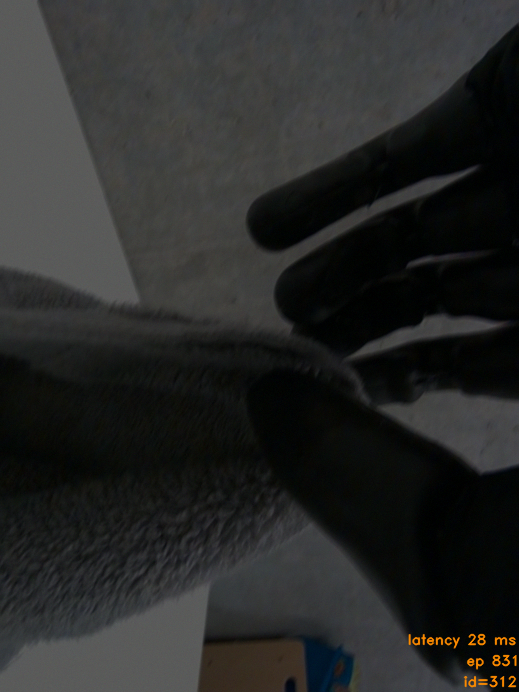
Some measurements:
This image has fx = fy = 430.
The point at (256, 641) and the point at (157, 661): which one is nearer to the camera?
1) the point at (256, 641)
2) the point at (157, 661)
2

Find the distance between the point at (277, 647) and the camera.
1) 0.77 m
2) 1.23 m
2

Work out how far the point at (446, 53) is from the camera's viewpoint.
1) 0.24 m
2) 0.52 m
2

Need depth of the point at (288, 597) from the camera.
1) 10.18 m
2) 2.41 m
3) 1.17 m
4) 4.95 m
3

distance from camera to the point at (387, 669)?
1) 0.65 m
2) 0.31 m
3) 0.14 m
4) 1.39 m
4

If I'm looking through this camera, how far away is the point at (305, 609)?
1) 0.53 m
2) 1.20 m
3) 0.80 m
2

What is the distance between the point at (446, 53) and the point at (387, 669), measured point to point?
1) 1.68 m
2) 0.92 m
1

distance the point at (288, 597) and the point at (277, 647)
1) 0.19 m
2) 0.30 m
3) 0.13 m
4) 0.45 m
1

